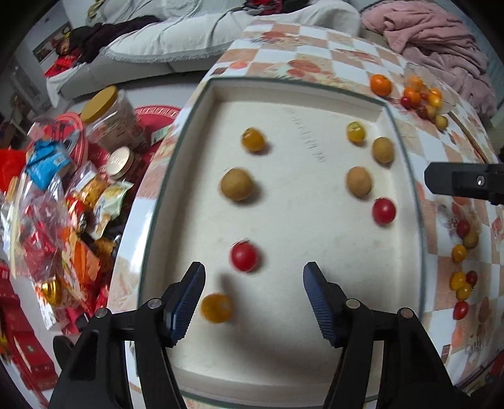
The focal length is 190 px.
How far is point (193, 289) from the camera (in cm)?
9.2
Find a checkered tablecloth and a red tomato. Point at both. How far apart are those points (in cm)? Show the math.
Checkered tablecloth: at (318, 63), depth: about 23.8 cm
Red tomato: at (244, 256), depth: about 12.6 cm
Offset across the image: about 30.4 cm
Depth offset = 23.8 - 12.6 = 11.2 cm
Distance = sqrt(offset across the image^2 + depth offset^2) = sqrt(30.4^2 + 11.2^2) = 32.4 cm
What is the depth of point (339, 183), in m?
0.160
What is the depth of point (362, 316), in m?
0.063
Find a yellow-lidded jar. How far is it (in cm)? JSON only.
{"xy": [107, 116], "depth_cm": 28.0}
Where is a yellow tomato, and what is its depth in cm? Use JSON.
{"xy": [216, 307], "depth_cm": 11.5}
